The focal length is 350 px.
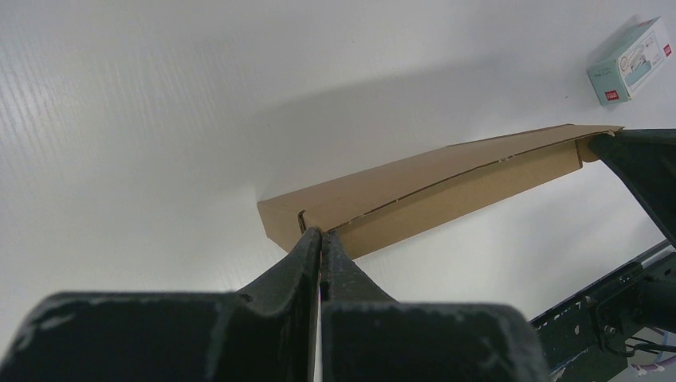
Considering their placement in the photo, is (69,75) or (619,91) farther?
(619,91)

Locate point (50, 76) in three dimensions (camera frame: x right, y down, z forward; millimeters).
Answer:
(-192, -78, 229)

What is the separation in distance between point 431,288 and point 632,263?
0.33 m

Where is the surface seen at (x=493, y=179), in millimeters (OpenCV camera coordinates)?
(86, -8, 188)

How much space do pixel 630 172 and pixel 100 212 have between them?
34.4 cm

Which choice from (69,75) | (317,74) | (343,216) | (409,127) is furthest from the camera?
(409,127)

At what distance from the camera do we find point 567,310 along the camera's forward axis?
417mm

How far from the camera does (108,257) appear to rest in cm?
24.3

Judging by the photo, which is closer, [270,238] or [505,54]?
[270,238]

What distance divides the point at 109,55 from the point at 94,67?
0.043ft

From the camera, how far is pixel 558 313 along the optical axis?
411mm

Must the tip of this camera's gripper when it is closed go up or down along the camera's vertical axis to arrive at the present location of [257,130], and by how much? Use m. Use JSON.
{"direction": "up", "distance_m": 0.068}

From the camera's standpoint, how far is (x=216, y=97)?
266 millimetres

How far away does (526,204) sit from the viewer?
15.23 inches

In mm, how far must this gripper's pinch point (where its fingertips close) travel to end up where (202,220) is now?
152

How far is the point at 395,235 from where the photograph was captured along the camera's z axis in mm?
167

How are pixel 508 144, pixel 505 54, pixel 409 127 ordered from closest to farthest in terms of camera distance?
1. pixel 508 144
2. pixel 409 127
3. pixel 505 54

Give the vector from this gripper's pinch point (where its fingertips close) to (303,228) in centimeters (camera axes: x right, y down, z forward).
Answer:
(-1.0, -0.1, 1.8)

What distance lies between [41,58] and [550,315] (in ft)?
1.78

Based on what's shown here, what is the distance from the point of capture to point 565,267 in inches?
16.31

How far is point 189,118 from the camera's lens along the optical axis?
10.22 inches

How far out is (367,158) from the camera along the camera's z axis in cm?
31.3

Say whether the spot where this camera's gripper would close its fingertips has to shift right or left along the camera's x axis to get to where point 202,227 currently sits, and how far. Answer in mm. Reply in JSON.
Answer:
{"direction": "left", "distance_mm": 98}

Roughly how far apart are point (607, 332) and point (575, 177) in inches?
8.06

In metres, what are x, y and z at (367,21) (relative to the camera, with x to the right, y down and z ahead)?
(0.027, -0.156, 0.310)

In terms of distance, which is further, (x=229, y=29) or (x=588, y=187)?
(x=588, y=187)

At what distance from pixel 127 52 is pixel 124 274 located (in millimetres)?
160
